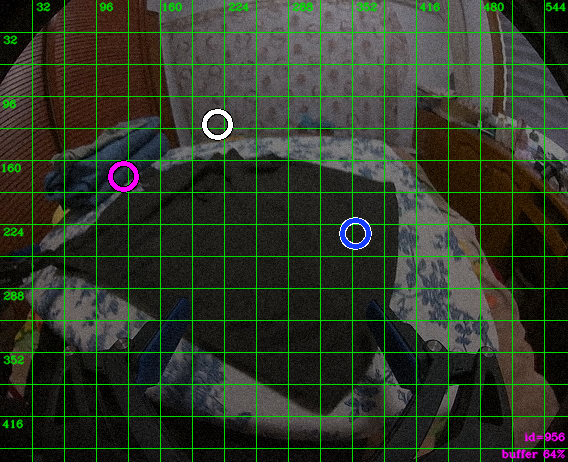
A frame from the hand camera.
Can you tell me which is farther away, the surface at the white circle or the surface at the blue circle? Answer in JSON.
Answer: {"value": "surface at the white circle"}
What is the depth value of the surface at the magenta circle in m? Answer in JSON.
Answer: {"value_m": 0.348}
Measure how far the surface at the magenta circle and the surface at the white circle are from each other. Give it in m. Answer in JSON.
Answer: {"value_m": 1.965}
